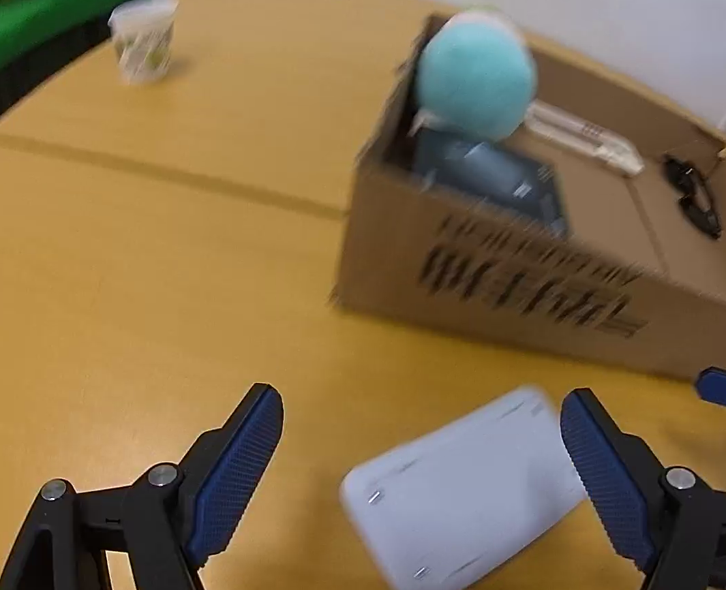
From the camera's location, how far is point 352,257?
0.610ft

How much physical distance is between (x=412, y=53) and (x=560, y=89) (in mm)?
241

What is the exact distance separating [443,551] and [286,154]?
0.27 metres

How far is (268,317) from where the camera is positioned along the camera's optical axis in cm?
21.2

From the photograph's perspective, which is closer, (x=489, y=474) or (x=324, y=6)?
(x=489, y=474)

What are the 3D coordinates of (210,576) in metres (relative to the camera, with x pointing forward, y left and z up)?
(0.133, 0.065, -0.112)

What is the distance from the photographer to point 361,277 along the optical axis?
19.5cm

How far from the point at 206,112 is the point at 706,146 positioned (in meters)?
0.58

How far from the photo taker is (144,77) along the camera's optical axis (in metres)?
0.33

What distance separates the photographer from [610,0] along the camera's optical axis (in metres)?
0.63

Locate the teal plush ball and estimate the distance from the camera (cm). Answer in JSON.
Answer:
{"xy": [476, 77], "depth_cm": 25.5}

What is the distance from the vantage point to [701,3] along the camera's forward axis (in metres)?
0.54

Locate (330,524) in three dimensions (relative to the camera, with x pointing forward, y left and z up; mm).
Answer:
(155, 16, -95)

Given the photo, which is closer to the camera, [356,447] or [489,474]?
[489,474]

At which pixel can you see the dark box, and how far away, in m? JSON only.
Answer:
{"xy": [497, 177], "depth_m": 0.232}

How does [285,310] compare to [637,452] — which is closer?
[637,452]

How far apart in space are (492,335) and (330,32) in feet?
1.52

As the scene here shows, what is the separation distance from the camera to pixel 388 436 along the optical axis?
7.25 inches

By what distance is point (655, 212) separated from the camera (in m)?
0.34

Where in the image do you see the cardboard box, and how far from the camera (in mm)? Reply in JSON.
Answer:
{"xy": [554, 278], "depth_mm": 170}
